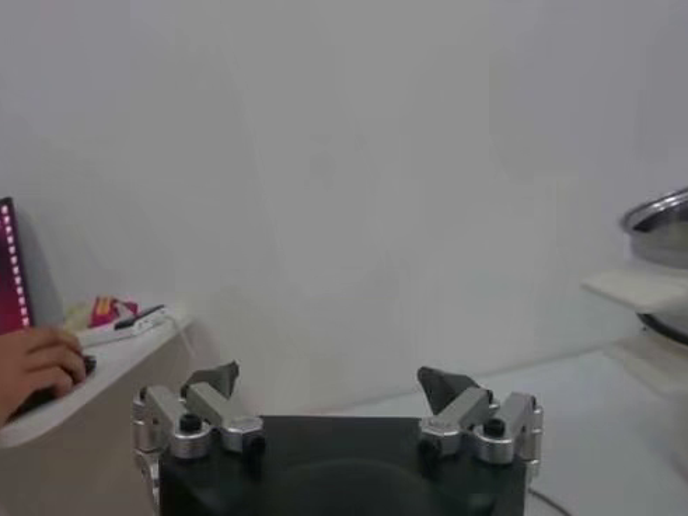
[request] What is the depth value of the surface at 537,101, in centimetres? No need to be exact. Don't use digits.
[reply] sixty-one centimetres
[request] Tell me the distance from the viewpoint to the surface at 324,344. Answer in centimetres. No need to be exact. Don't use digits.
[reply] sixty-eight centimetres
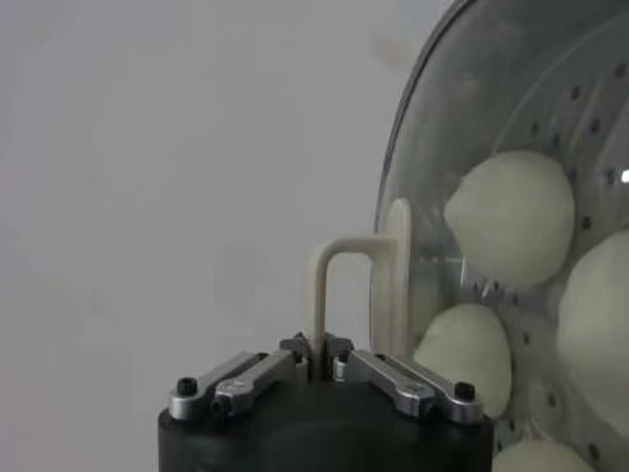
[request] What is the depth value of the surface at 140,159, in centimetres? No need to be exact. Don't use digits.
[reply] fifty centimetres
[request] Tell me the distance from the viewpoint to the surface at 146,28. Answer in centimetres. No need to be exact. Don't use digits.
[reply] fifty-one centimetres
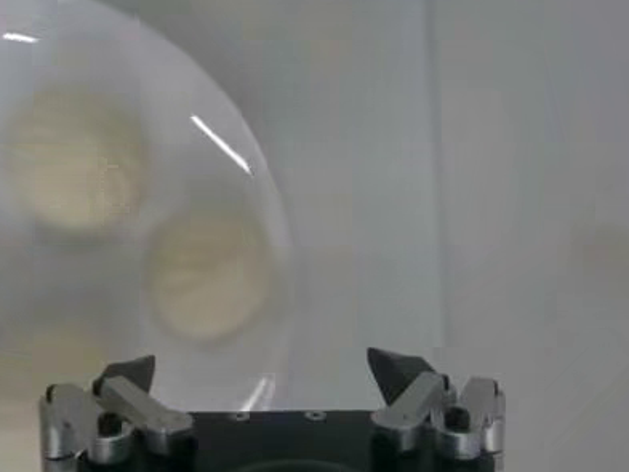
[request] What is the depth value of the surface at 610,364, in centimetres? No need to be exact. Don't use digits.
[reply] thirty-nine centimetres
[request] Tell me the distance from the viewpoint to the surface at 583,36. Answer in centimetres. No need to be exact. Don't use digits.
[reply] forty-two centimetres
